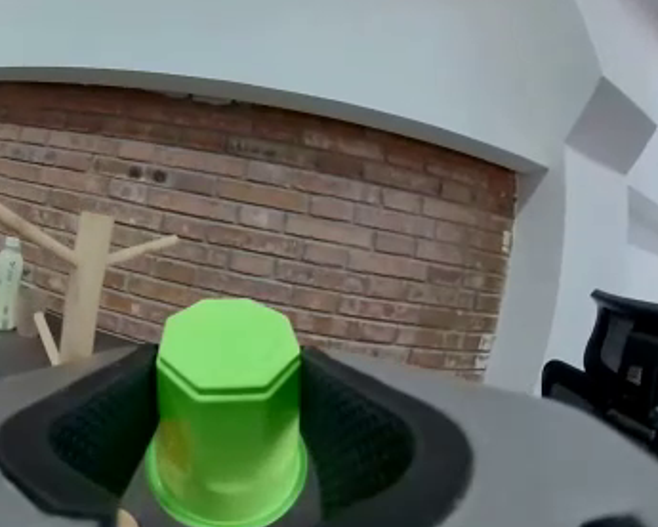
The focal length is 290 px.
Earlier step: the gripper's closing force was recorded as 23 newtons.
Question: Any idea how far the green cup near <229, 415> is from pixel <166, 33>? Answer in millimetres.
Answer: 768

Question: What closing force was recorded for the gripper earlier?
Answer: The recorded closing force was 23 newtons.

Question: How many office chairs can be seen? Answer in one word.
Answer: One

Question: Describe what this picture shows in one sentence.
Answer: A black gripper holds an upside-down green cup over a grey table, with a wooden stand, a brick wall and a black chair in the background.

